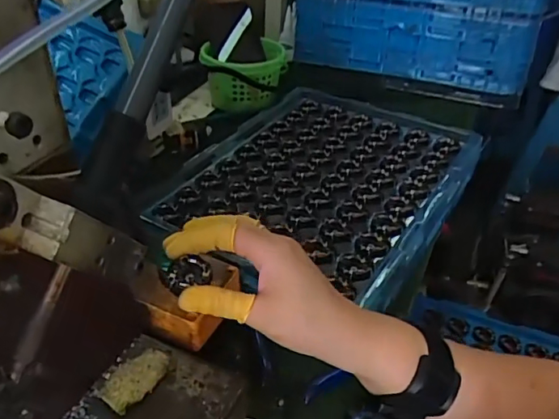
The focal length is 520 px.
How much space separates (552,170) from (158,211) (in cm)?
125.9

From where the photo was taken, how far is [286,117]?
725 millimetres

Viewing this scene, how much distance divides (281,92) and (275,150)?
14.1cm

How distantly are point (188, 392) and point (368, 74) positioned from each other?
0.657 m

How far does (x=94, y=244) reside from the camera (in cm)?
19.8

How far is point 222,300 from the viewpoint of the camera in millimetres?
342

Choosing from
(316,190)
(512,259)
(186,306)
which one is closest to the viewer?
(186,306)

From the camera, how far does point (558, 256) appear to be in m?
0.893

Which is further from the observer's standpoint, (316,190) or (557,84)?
(557,84)

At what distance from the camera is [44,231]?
7.21 inches

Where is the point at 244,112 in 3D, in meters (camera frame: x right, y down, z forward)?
(-0.053, -0.146, 0.790)

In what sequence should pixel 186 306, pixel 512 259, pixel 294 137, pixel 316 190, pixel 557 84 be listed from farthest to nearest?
pixel 557 84, pixel 512 259, pixel 294 137, pixel 316 190, pixel 186 306

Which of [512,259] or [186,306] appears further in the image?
[512,259]

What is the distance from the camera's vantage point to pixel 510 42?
778 millimetres

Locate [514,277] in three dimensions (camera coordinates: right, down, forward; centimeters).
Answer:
(39.7, 11.7, 89.4)

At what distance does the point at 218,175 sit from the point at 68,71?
0.628ft

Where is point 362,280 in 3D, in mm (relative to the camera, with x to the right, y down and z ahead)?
(75, 64, 473)

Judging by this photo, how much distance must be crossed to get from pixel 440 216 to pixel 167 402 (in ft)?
1.177

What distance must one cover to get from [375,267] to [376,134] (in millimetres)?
252

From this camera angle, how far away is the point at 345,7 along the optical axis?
0.846 meters

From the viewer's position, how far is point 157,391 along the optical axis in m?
0.348

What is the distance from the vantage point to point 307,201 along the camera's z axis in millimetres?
562
